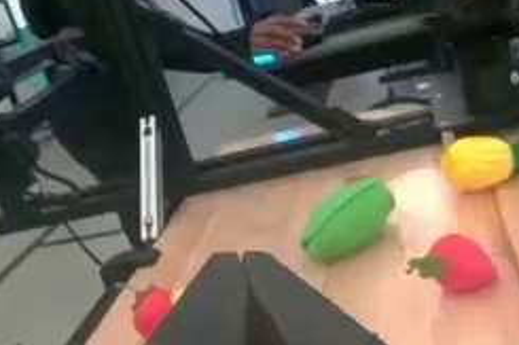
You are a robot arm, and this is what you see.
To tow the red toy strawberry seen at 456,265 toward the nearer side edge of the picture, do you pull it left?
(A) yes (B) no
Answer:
(B) no
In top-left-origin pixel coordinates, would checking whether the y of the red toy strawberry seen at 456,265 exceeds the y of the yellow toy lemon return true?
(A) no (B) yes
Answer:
(B) yes
